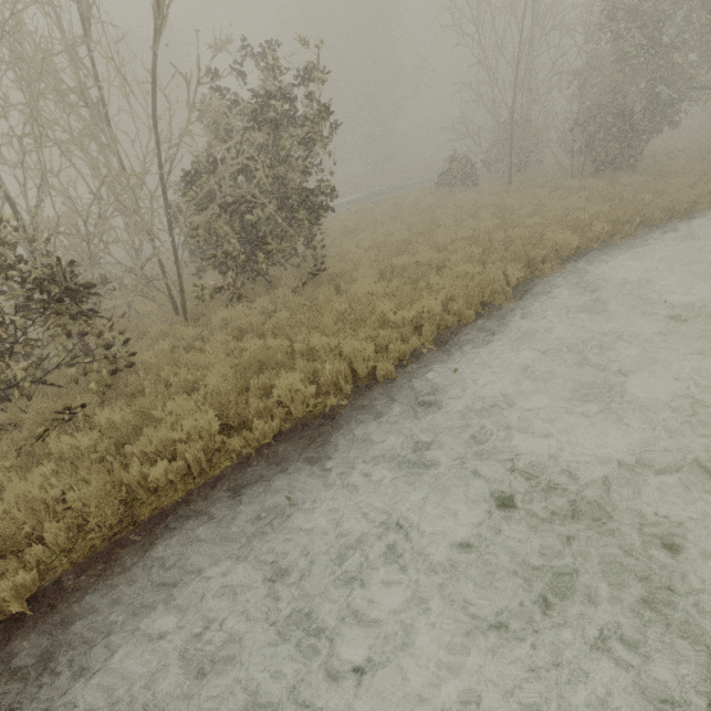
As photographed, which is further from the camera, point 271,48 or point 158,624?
point 271,48

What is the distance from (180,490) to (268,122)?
25.1 ft

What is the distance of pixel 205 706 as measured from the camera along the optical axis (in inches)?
124

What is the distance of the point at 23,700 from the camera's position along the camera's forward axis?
3.33m

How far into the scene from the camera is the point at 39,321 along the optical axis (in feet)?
23.1

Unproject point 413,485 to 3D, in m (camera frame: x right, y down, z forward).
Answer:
(0.66, 1.47, 4.69)

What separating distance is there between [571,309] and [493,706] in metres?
6.74

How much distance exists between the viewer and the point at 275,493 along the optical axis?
15.9ft

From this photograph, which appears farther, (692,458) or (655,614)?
(692,458)

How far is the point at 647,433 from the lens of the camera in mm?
4947

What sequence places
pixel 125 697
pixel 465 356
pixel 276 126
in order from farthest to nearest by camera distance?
pixel 276 126 > pixel 465 356 > pixel 125 697

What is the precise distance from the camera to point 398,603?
11.9 ft

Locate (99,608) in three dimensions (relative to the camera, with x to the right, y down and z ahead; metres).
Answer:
(-2.38, 2.36, 3.90)

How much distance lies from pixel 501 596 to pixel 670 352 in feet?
16.4

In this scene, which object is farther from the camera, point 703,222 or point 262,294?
point 703,222

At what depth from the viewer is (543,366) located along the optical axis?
638cm

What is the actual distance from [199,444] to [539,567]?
159 inches

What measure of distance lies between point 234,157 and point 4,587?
30.8 ft

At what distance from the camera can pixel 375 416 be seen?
582cm

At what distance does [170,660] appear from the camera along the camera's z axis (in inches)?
136

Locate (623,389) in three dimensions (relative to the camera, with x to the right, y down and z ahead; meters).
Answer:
(3.73, 0.47, 5.70)

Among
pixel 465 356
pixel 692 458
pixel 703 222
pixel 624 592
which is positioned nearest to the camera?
pixel 624 592
